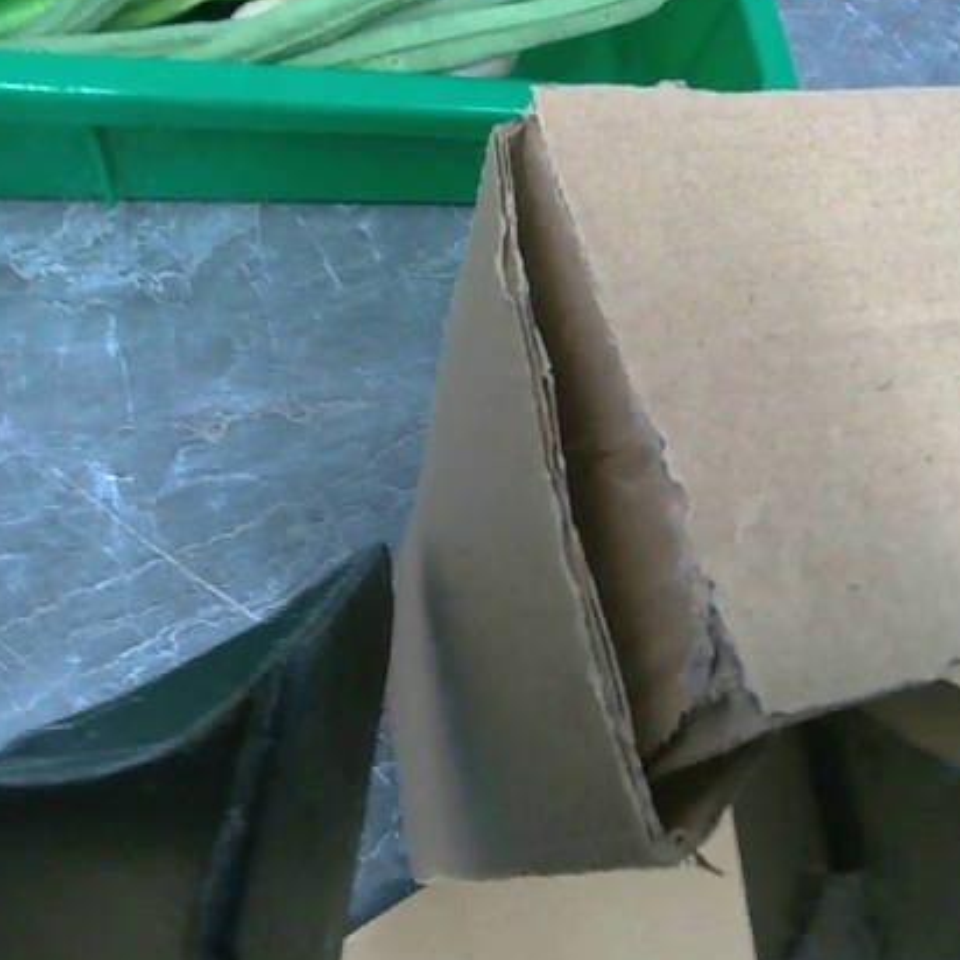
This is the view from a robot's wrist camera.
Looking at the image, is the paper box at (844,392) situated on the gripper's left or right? Right
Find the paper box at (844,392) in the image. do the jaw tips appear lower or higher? Lower
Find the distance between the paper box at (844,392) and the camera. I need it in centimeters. About 8.2 cm
